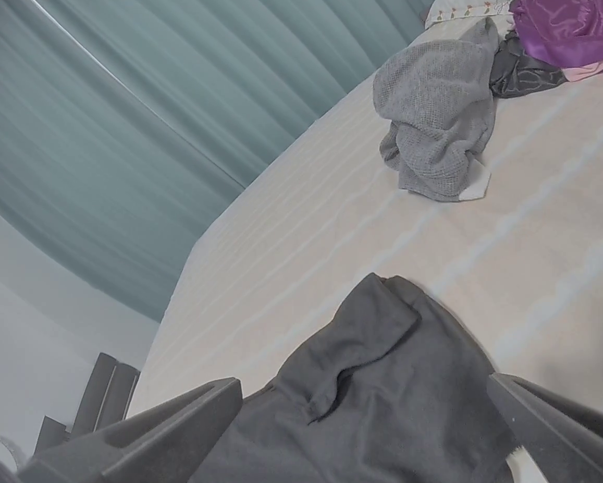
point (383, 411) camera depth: 167 millimeters
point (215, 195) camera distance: 1636 millimeters
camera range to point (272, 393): 271 millimeters
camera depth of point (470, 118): 255 millimeters
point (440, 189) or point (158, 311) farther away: Point (158, 311)
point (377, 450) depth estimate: 150 millimeters
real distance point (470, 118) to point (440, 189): 112 millimeters
